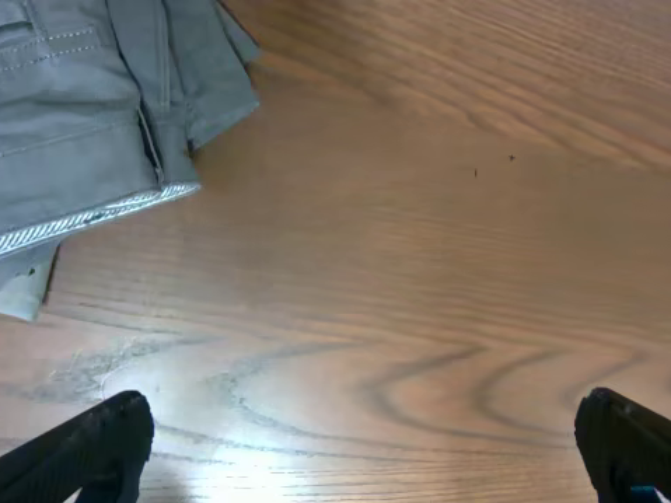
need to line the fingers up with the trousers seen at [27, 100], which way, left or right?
left
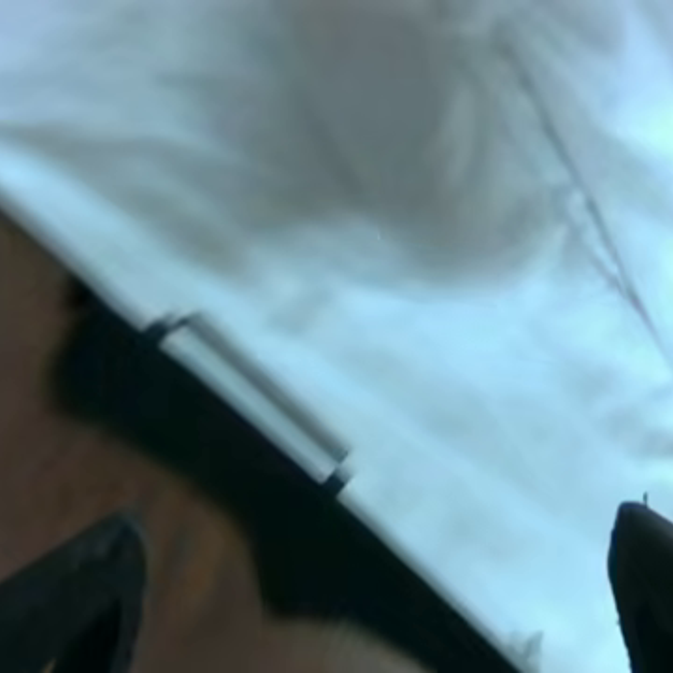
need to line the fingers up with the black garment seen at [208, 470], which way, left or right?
left
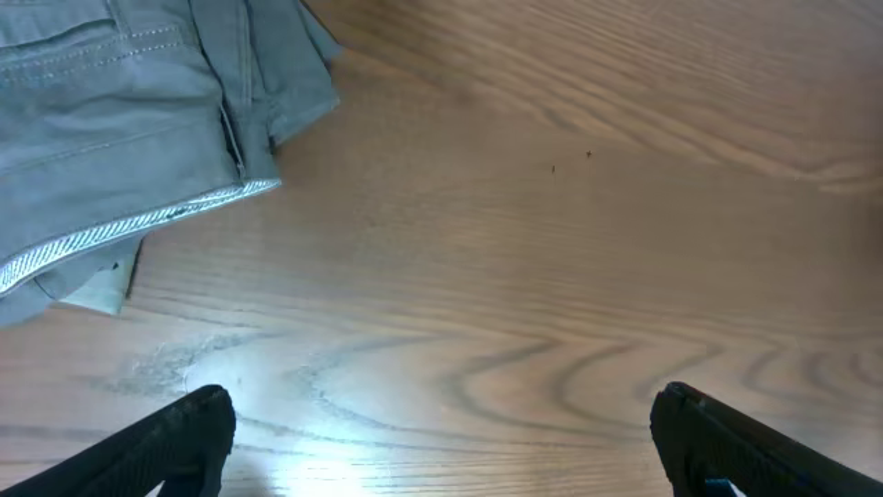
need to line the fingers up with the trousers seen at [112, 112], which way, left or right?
left
